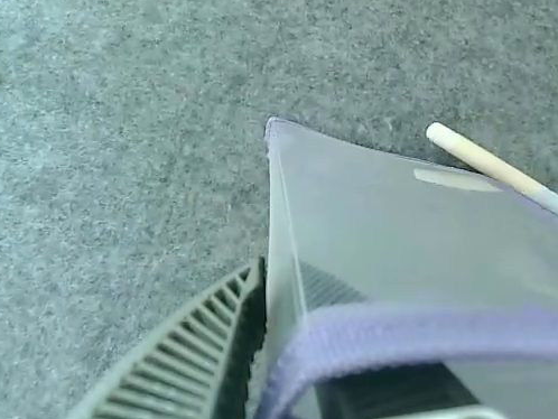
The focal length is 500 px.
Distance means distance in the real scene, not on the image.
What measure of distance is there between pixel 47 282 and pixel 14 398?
0.177ft

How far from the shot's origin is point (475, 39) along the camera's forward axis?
1.033 feet

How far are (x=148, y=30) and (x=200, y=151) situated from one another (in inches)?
3.15

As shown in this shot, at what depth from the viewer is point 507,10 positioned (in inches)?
12.69

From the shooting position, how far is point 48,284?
260 mm

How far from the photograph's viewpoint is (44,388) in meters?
0.249

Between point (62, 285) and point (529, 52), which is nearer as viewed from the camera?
point (62, 285)

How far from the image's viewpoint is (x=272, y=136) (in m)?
0.283

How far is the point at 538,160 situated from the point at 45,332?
28.7 centimetres

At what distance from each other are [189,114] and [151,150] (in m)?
0.029

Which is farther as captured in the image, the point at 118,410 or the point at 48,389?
the point at 48,389

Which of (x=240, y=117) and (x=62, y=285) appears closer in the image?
(x=62, y=285)

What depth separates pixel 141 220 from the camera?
10.67 inches

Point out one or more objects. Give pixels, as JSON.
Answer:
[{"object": "purple-trimmed pouch", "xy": [420, 238]}]

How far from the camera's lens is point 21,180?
27.1 centimetres

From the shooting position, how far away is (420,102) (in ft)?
0.987

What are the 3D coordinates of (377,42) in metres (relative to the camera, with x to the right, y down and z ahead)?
(0.061, -0.104, 0.308)

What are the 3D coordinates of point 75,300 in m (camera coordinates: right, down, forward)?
(-0.100, 0.045, 0.259)
